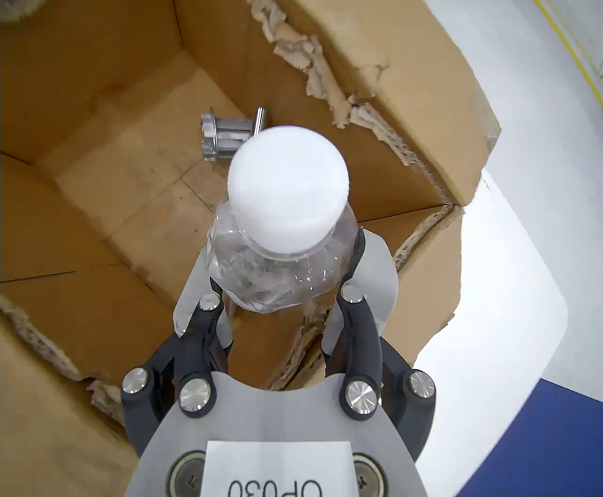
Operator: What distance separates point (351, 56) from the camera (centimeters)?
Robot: 13.1 cm
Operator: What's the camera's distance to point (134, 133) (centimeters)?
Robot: 25.0 cm
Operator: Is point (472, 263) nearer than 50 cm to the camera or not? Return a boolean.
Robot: True
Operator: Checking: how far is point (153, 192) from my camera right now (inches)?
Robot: 10.0 in
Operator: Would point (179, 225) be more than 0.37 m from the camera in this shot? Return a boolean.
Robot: False
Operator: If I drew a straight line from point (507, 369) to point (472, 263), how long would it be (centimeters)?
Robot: 20.9 cm
